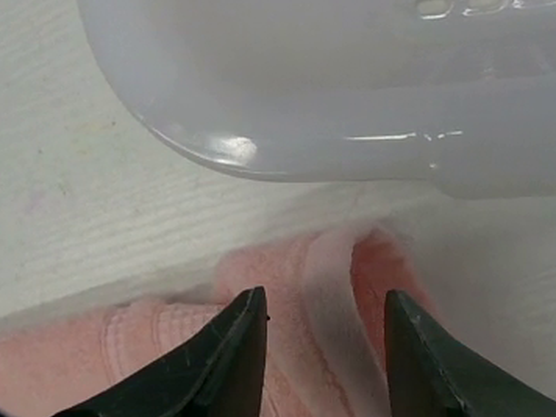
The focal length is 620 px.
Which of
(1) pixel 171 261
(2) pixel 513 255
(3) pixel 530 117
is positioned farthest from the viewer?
(1) pixel 171 261

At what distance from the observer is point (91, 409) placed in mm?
80

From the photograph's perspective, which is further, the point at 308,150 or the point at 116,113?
the point at 116,113

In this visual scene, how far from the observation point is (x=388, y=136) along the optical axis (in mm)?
98

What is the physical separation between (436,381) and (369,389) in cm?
10.1

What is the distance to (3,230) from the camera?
0.838ft

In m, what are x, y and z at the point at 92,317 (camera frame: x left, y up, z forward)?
(0.068, -0.040, 0.230)

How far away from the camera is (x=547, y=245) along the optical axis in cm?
18.4

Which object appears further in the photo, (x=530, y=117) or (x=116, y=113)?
(x=116, y=113)

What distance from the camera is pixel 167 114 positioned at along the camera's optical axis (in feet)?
0.353

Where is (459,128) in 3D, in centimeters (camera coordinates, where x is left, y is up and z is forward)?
(-2.8, 1.2, 9.4)

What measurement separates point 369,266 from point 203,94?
97 millimetres

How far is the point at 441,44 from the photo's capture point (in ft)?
0.622

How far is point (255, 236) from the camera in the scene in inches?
8.57

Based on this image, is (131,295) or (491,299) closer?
(491,299)

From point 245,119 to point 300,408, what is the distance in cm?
12.0

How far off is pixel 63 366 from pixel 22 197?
69mm

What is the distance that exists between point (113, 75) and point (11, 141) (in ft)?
0.522

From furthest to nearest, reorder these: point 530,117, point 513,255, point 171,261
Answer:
point 171,261
point 513,255
point 530,117

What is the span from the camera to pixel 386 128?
98 millimetres

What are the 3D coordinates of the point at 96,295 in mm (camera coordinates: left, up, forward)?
(70, -34, 242)

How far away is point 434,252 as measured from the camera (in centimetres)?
19.6

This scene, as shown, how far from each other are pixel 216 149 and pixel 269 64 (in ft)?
0.080
